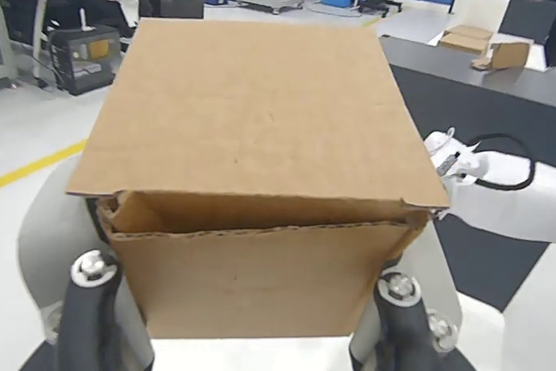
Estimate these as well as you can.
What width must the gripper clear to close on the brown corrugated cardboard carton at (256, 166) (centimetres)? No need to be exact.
8 cm
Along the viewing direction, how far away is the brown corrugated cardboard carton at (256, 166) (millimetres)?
84 mm
